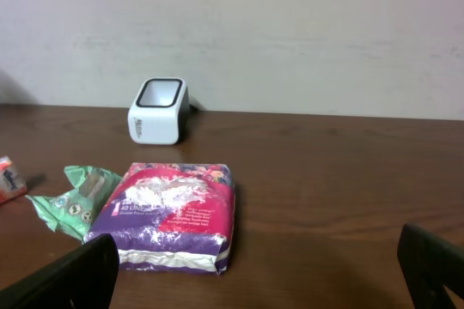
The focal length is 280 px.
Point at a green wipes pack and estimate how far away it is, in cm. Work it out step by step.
Position in the image: (68, 211)
Endpoints: (49, 227), (87, 166)
Size in pixels = √((87 - 49)² + (227 - 166)²) = 72 px
Actual size ≈ 7.7 cm
Distance from the camera = focal length × actual size / size in pixels = 280 × 7.7 / 72 = 29.9 cm
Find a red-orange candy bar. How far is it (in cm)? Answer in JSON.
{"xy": [1, 181], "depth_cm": 34.7}
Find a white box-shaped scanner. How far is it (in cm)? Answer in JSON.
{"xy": [160, 108], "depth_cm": 47.0}
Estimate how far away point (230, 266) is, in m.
0.281
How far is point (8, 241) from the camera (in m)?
0.310
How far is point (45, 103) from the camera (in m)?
0.665
